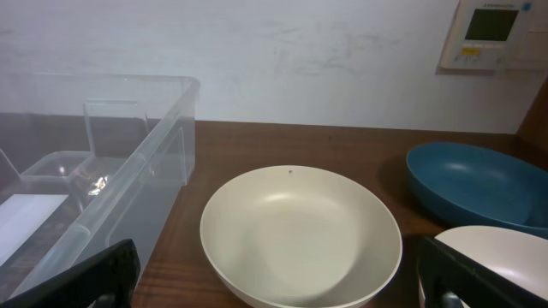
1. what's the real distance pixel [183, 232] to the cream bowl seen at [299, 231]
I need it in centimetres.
13.9
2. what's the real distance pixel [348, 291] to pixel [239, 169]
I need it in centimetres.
25.0
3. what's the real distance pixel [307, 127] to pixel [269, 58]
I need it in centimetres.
16.8
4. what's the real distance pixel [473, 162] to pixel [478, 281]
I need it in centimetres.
48.6
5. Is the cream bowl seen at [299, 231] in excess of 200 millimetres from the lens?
Yep
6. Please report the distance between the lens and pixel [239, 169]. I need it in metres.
0.457
